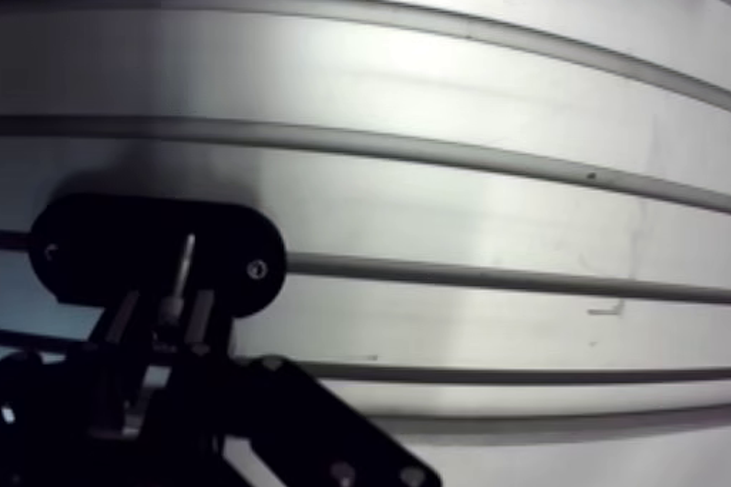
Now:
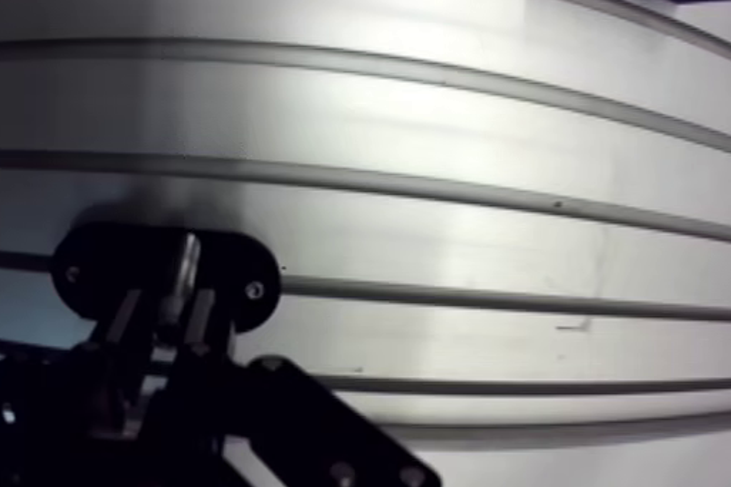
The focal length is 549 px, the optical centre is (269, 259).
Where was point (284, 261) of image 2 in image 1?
[290, 236]
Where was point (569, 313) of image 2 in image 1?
[602, 296]
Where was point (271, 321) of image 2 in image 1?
[275, 303]
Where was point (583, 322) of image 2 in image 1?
[616, 305]
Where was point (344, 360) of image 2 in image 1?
[357, 347]
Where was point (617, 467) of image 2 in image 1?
[645, 461]
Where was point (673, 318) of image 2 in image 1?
[707, 302]
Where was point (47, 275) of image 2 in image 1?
[24, 254]
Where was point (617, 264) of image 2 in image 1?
[654, 242]
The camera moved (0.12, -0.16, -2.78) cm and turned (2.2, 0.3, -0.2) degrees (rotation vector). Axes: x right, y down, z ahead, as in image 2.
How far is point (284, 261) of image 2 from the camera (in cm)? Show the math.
Same point in image 1: (290, 236)
Lens distortion: small
Corrected for the turn = (290, 236) rotated by (-2.2, -0.3, 0.2) degrees = (287, 257)
Parallax in y = 257 - 261 = -4 px, too small to triangulate
Estimated depth ≈ 24.2 cm
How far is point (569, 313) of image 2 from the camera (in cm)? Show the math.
Same point in image 1: (602, 296)
Lens distortion: too large to triangulate
Estimated depth ≈ 24.9 cm
